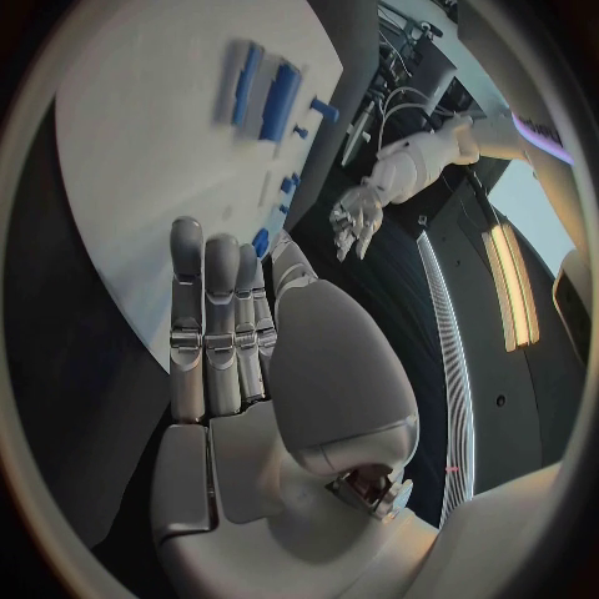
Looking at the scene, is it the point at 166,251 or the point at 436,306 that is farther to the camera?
the point at 436,306

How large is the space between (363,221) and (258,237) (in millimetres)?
219

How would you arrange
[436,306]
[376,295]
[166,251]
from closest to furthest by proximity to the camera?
1. [166,251]
2. [376,295]
3. [436,306]

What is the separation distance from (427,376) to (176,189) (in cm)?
179.1

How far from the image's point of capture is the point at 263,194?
0.241m

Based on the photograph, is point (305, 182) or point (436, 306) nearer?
point (305, 182)

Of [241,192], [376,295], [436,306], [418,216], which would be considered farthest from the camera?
[418,216]

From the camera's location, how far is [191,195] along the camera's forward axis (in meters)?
0.115

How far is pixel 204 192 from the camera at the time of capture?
5.00 inches

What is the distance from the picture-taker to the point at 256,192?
21.8cm

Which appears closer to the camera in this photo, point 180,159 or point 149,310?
point 180,159

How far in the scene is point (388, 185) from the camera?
0.276 m

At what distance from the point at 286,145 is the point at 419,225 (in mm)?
3423

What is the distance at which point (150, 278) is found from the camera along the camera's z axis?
11.1 cm

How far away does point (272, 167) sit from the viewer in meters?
0.216

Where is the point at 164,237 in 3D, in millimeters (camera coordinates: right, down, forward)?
(-107, -40, 108)

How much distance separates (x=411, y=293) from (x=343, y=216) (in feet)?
5.789

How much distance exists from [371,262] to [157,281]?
1.613 m

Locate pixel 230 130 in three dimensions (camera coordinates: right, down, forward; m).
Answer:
(-0.056, -0.117, 0.110)

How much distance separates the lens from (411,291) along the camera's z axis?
5.436ft

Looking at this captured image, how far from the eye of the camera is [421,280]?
1.993 m

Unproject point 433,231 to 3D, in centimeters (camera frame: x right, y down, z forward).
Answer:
(249.5, -98.0, 232.5)

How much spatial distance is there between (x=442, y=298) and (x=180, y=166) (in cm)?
273.7
